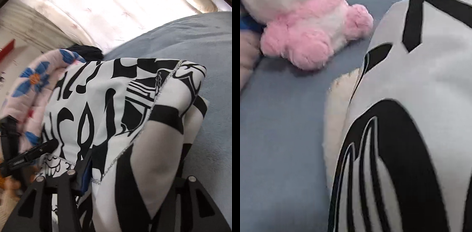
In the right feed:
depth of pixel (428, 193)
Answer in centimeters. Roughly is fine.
Roughly 7 centimeters from the viewpoint.

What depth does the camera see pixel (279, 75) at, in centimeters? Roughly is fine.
Roughly 33 centimeters from the viewpoint.

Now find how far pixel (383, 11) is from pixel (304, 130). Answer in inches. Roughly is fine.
Best guess: 10 inches.

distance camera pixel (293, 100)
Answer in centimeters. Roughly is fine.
The camera is 30 centimeters from pixel (293, 100).

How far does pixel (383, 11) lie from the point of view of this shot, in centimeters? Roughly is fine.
About 42 centimeters.

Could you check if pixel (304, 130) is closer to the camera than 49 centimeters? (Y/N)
Y.

